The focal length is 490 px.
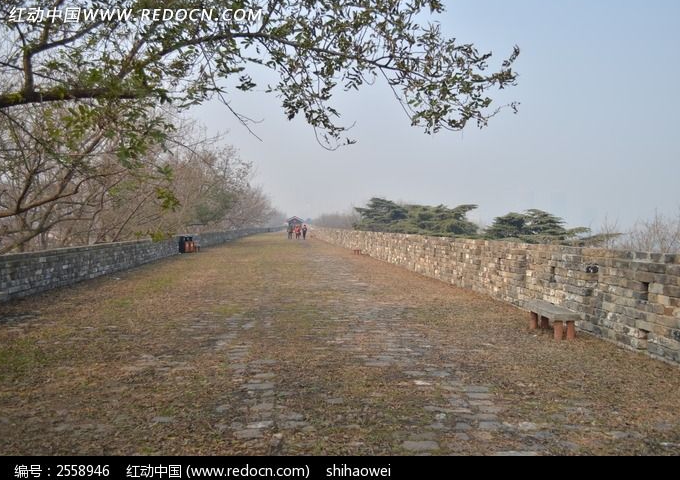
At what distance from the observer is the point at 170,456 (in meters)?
2.99

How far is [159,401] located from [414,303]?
6539 mm

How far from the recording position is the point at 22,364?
197 inches

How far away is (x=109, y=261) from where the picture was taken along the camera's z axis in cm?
1487

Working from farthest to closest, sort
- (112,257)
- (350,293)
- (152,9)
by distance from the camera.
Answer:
1. (112,257)
2. (350,293)
3. (152,9)

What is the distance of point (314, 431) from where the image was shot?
338cm

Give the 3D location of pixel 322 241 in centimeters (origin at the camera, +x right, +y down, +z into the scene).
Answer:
(-163, 14, 4610)

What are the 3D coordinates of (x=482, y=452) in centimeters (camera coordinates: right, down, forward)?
(90, 134, 311)

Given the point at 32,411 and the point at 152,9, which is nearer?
the point at 32,411

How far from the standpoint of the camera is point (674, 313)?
17.1 feet

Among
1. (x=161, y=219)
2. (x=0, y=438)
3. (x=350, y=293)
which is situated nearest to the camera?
(x=0, y=438)

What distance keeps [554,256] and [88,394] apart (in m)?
6.86

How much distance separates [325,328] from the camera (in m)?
7.03

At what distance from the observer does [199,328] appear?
23.0 ft

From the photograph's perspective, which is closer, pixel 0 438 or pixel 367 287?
pixel 0 438

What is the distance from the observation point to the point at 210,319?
7710 mm

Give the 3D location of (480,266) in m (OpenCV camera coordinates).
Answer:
(3.26, 0.61, 11.40)

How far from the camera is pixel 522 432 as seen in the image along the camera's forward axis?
346 cm

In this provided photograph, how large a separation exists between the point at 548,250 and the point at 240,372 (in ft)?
18.7

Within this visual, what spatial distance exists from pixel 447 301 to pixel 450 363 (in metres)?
4.96

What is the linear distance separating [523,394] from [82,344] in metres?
4.99

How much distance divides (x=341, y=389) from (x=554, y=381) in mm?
2096

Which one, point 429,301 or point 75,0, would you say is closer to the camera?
point 75,0
